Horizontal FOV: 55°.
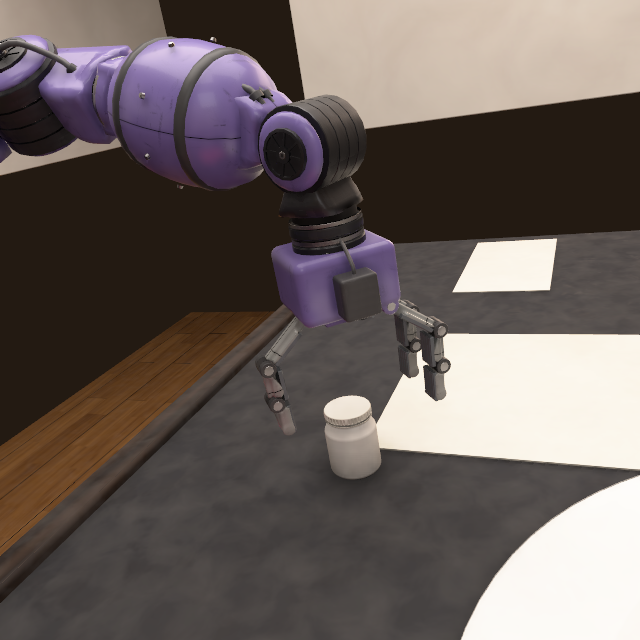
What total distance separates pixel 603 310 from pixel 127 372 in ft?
8.085

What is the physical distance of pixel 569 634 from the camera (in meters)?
0.456

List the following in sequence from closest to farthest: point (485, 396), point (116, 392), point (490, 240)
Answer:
point (485, 396), point (490, 240), point (116, 392)

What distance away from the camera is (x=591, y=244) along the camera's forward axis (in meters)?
1.355

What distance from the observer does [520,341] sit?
0.955m

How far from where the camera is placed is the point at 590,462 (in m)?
0.658

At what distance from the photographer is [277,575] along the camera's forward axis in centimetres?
58.3

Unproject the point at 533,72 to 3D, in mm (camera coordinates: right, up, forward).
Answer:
(610, 707, 1755)

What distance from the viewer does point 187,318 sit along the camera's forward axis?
363.6cm

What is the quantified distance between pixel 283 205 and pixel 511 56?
5.030 ft

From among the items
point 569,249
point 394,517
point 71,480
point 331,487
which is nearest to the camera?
point 394,517

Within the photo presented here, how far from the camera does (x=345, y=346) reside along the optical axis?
1055mm

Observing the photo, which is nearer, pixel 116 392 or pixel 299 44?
pixel 299 44

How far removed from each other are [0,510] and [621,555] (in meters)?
2.106

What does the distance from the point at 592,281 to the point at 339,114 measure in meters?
0.844

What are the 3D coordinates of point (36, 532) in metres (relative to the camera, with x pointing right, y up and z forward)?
(-0.314, -0.236, 0.681)

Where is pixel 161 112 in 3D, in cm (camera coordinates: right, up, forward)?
(-12.8, 16.7, 49.5)

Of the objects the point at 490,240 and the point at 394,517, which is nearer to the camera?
the point at 394,517

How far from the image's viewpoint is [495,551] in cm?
56.8

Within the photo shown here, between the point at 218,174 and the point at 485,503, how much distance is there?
1.371 feet

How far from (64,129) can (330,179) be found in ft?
1.050

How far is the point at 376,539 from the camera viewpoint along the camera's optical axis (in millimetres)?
607

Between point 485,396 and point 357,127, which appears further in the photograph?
point 485,396
